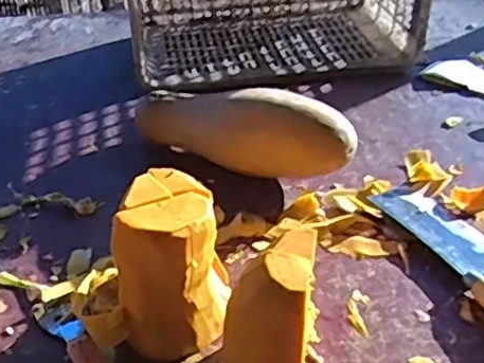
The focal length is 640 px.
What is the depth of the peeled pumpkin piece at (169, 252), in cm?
68.0
